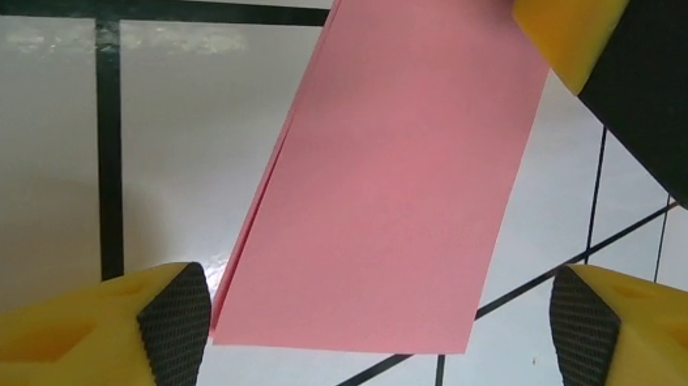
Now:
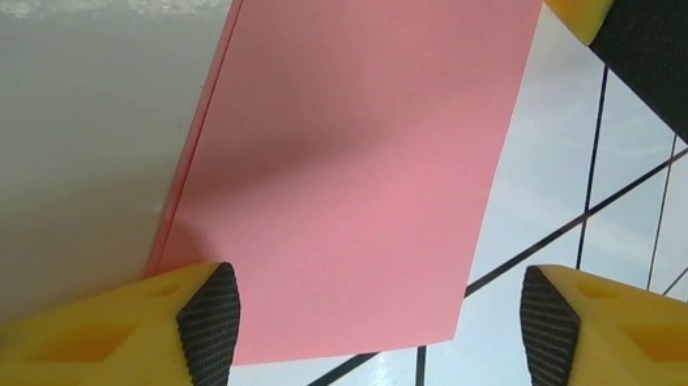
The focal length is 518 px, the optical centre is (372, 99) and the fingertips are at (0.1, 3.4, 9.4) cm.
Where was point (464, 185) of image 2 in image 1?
[479, 214]
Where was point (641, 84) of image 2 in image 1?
[619, 128]
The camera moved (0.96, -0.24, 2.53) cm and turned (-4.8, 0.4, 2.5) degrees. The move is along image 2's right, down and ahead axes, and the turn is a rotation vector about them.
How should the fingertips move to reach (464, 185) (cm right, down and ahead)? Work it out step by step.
In image 1: (479, 214)
Lens distortion: small, but the shift is too small to rely on once the turn is undone
Depth by eye ≈ 15.0 cm
Right of the camera = (x - centre x) * depth / focal length = (464 - 372) * 15.0 / 518 = 2.7 cm
Down from the camera = (y - centre y) * depth / focal length = (185 - 99) * 15.0 / 518 = 2.5 cm
From the fingertips = (right, down, depth) - fingertips = (2.7, 2.5, 15.0) - (0.1, 3.4, 9.4) = (2.6, -0.9, 5.6) cm
Between the fingers? no
